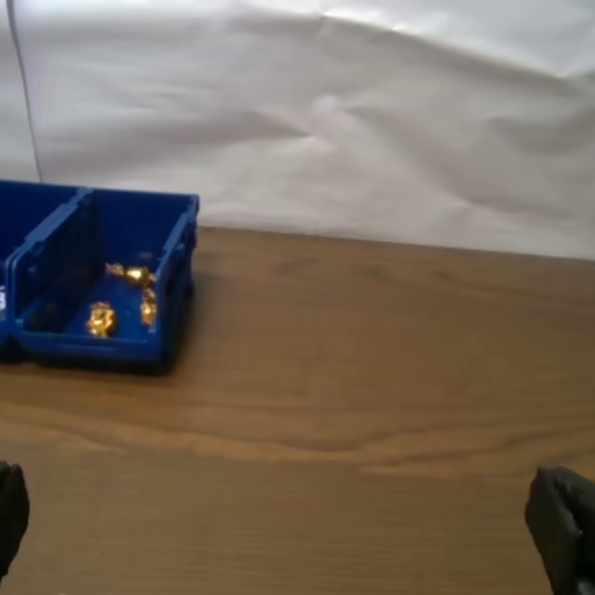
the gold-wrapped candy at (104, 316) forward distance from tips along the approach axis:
11 inches
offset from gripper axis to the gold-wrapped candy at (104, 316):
Left by 6 inches, then down by 5 inches
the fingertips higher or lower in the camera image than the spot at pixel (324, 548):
Higher
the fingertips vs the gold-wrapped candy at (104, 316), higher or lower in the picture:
Lower
